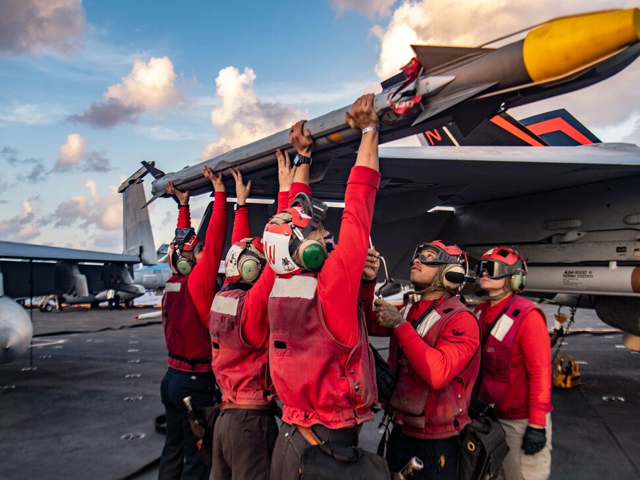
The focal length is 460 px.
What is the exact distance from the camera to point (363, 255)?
6.12ft

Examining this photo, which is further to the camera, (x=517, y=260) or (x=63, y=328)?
(x=63, y=328)

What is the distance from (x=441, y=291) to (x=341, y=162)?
1912 millimetres

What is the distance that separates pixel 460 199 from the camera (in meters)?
5.89

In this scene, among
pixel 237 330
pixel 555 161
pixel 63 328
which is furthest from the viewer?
pixel 63 328

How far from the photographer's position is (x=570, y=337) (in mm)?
11879

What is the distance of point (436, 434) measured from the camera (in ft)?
7.31

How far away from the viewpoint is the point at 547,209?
528 centimetres

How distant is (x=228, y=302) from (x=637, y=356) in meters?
9.86

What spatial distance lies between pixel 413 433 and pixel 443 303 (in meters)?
0.67

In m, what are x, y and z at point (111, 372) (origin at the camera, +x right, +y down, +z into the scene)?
(-3.72, 2.36, 8.09)

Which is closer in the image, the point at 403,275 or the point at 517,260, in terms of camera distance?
the point at 517,260

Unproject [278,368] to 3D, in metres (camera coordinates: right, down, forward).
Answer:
(-0.18, 0.55, 1.96)

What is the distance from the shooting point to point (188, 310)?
11.4 ft

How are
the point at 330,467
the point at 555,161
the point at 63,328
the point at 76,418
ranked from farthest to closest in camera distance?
1. the point at 63,328
2. the point at 76,418
3. the point at 555,161
4. the point at 330,467

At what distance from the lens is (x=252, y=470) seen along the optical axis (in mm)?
2373

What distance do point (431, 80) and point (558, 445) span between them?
3.99m

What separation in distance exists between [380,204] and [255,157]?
252cm

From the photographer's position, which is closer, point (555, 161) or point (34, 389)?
point (555, 161)

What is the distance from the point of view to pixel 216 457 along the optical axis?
2.53 m

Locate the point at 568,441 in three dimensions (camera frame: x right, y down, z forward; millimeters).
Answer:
(2534, 2057, 4716)

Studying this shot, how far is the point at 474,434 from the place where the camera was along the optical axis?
7.38 feet

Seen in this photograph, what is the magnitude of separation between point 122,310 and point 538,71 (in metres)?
24.4
